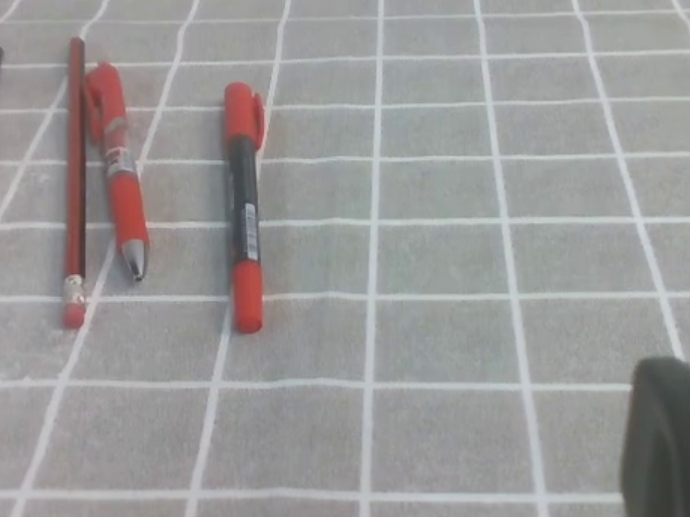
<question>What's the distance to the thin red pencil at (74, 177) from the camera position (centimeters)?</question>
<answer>I'd estimate 36.2 cm.</answer>
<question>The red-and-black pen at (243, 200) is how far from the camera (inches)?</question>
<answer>Depth: 13.4 in.</answer>
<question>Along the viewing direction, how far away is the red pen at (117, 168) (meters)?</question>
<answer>Maybe 0.354 m.</answer>
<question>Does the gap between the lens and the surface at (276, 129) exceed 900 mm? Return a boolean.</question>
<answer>false</answer>
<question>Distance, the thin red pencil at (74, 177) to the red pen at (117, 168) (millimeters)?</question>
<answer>I'd say 21 mm.</answer>
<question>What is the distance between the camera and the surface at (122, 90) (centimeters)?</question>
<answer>Depth: 40.2 cm.</answer>
